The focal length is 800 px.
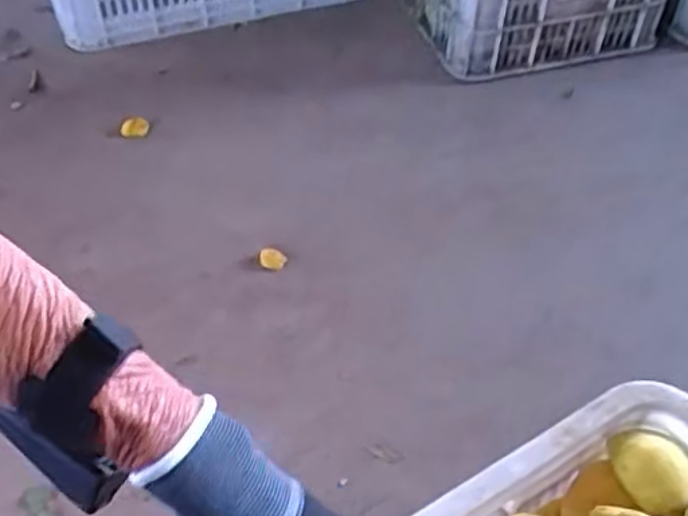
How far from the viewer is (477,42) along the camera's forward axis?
1.218 meters

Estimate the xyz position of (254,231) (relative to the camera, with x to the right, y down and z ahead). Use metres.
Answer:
(-0.114, -0.030, 1.023)

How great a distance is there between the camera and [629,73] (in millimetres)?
1288

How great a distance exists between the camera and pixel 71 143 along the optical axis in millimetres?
1139

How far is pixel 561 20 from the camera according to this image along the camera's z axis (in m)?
1.239

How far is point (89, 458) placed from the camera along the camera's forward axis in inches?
14.77

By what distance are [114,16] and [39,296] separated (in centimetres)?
101.5

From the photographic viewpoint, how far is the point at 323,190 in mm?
1092

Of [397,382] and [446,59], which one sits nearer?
[397,382]

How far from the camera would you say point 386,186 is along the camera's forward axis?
108.9cm

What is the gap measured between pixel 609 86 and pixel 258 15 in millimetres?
562

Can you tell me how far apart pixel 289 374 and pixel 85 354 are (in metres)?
0.548

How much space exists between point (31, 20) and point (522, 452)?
1.174 metres

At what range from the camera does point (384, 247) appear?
1.014m

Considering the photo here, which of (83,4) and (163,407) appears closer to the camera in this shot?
(163,407)

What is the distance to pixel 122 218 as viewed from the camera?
3.422 ft

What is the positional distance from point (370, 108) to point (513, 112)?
0.693ft

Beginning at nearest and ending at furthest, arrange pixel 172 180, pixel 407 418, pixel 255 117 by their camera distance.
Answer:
pixel 407 418 < pixel 172 180 < pixel 255 117

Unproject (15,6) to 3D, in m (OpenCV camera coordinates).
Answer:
(-0.548, -0.414, 1.370)

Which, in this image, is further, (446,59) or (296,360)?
(446,59)

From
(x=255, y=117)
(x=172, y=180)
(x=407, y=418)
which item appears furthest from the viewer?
(x=255, y=117)

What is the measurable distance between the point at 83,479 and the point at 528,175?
83.6cm

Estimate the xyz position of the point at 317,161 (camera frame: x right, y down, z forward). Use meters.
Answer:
(-0.038, -0.130, 1.139)
